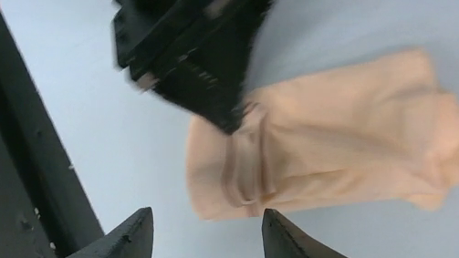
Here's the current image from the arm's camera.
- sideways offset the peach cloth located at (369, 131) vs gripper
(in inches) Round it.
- 4 inches right
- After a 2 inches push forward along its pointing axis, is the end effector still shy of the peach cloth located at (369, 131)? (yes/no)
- Yes
